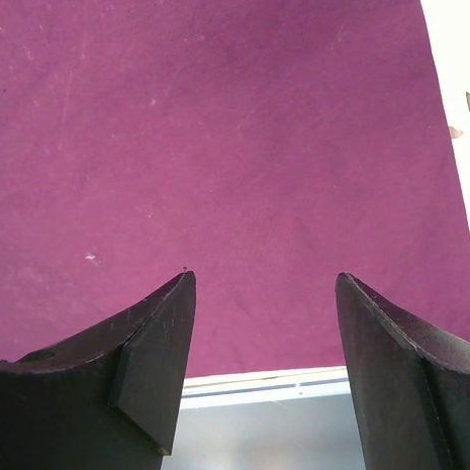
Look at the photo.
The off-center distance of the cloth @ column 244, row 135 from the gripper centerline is thirteen millimetres to the left.
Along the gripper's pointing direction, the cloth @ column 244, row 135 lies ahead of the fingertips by one hundred two millimetres.
